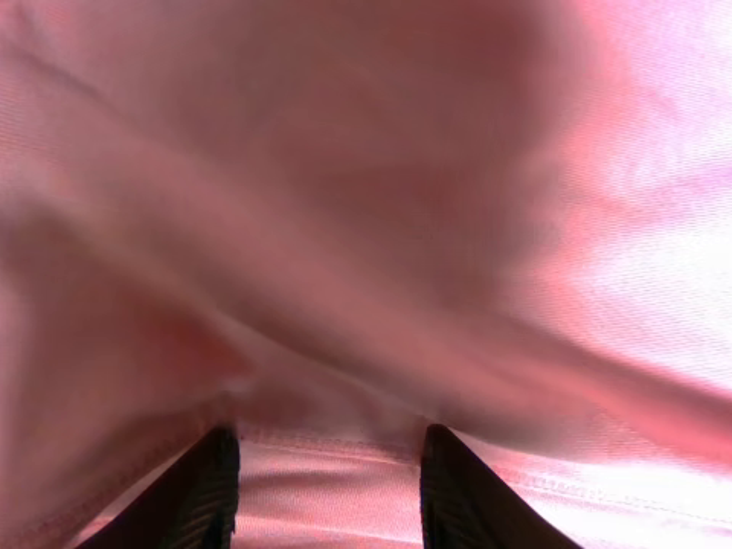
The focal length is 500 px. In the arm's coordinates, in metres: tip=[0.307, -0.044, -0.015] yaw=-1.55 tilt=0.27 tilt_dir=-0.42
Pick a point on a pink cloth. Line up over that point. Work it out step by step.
Pink cloth: pixel (333, 223)
Spot straight below the gripper: (313, 448)
Gap right in the image ≈ 0.003 m
Gap up in the image ≈ 0.044 m
Image right, in the arm's axes = (cos(yaw), sin(yaw)) = (cos(-1.55), sin(-1.55)) = (0.021, -1.000)
Image up, in the arm's axes = (-sin(yaw), cos(yaw)) = (1.000, 0.021)
Move = gap right × image right + gap up × image up = 0.003 × (0.021, -1.000) + 0.044 × (1.000, 0.021) = (0.044, -0.002) m
New position = tip + move = (0.307, -0.044) + (0.044, -0.002) = (0.351, -0.046) m
Length of the move = √(0.044² + (-0.002)²) = 0.044 m
Already lined up (within 0.02 m)? 0.044 ≥ 0.02, so no
